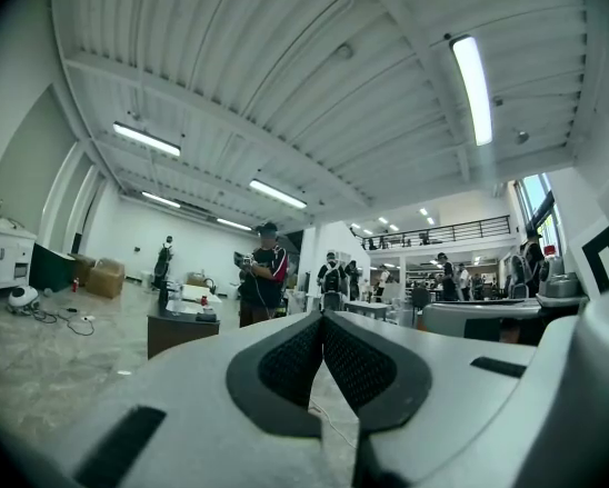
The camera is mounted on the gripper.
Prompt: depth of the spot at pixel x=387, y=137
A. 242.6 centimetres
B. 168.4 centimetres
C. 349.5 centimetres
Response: B.

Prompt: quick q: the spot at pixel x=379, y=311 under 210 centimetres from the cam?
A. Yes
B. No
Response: B.

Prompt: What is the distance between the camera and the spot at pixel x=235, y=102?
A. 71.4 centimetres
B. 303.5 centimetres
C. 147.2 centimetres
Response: C.

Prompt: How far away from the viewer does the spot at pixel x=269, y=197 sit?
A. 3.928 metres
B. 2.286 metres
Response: A.

